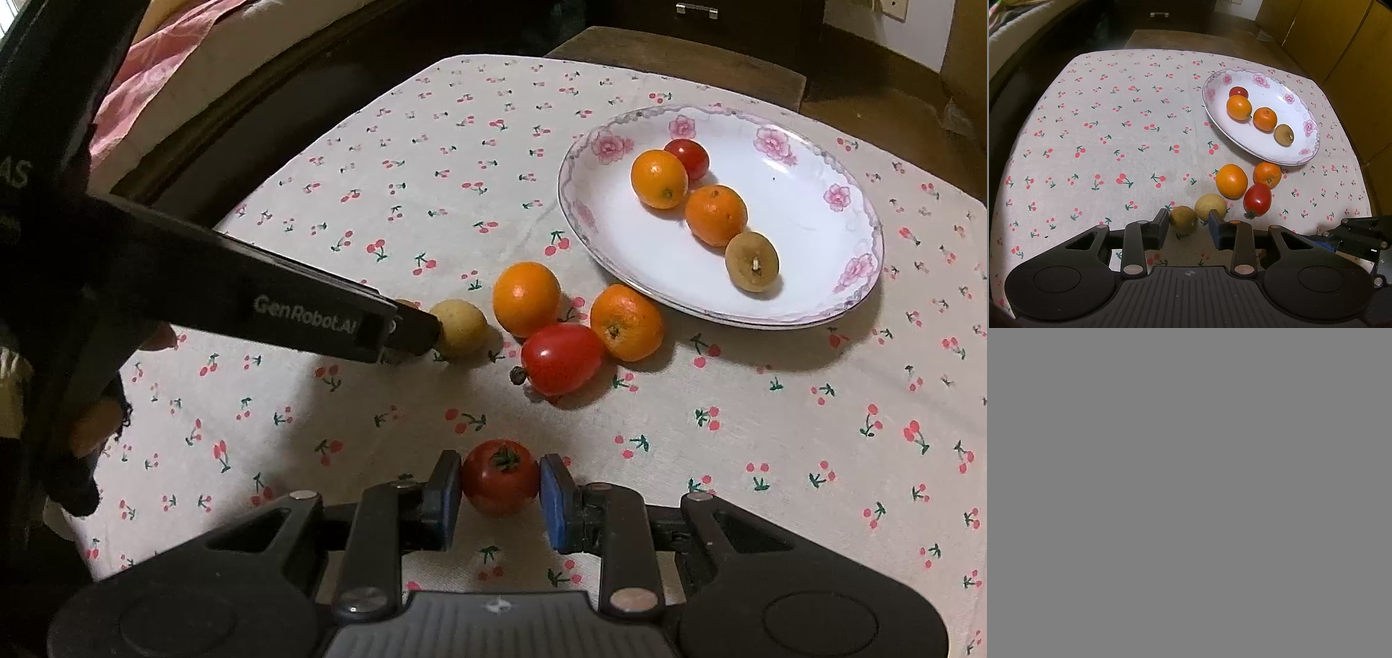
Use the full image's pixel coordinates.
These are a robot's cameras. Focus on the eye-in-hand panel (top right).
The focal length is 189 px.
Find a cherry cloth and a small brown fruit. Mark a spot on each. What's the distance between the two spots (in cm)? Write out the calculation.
Cherry cloth: at (1102, 141), depth ≈ 20.8 cm
Small brown fruit: at (1183, 219), depth ≈ 16.5 cm
Difference in the image plane ≈ 12.6 cm
Depth difference = 20.8 - 16.5 = 4.3 cm
Straight-line distance = √(difference in the image plane² + depth difference²) = √(12.6² + 4.3²) = 13.3 cm
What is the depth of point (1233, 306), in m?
0.044
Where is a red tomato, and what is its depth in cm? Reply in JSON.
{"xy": [1257, 199], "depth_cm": 18.1}
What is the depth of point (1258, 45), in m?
1.037
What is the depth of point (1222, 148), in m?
0.231
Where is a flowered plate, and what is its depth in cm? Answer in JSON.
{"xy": [1301, 119], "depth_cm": 26.3}
